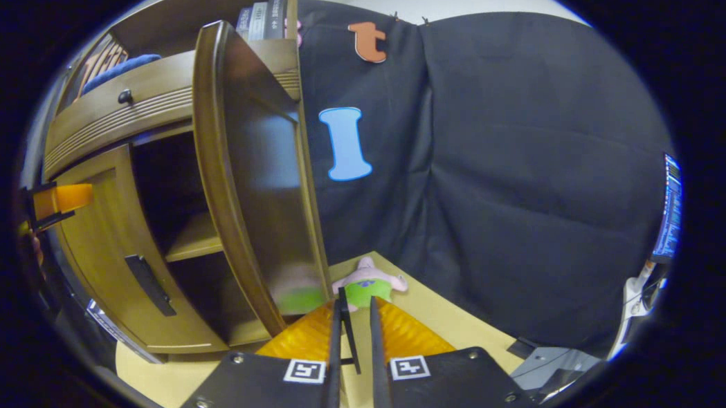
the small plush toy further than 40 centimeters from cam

Yes.

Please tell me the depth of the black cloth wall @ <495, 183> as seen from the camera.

75.9 centimeters.

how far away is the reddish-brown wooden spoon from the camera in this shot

Not in the image.

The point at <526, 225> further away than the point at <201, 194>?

Yes.

